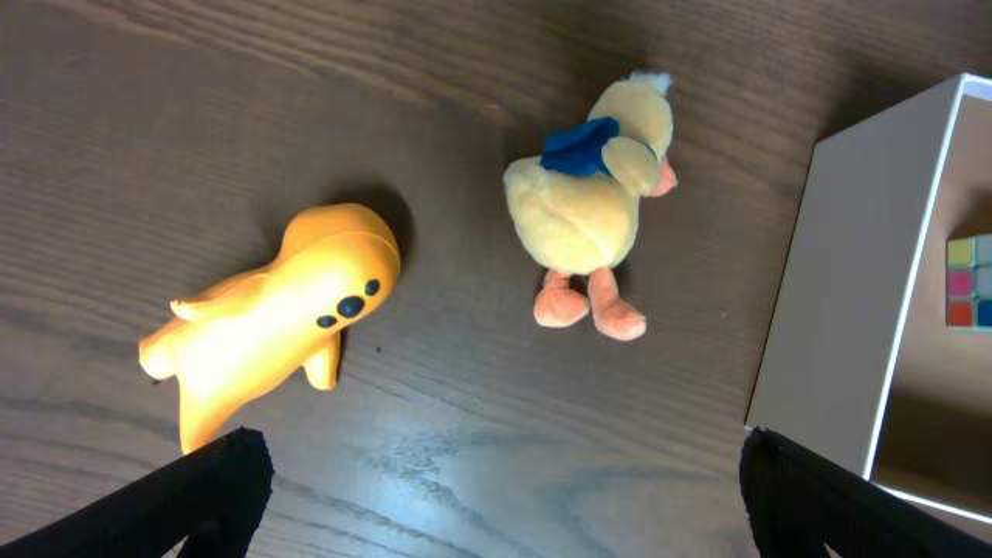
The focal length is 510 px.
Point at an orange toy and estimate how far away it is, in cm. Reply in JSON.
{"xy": [256, 330], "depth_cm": 24.4}
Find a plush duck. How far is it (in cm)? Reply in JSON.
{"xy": [577, 188], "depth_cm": 25.3}
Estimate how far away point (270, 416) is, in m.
0.305
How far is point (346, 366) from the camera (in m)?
0.307
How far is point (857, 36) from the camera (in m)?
0.321
